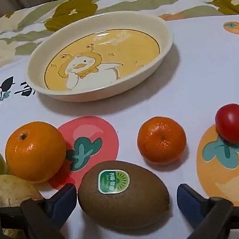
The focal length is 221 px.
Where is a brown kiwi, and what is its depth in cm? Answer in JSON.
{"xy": [124, 194], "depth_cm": 12.2}
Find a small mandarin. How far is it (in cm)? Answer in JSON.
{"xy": [161, 139], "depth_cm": 16.5}
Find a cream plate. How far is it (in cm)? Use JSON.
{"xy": [168, 40], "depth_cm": 24.0}
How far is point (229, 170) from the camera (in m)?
0.168
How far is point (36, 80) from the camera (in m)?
0.262
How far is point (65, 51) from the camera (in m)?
0.319
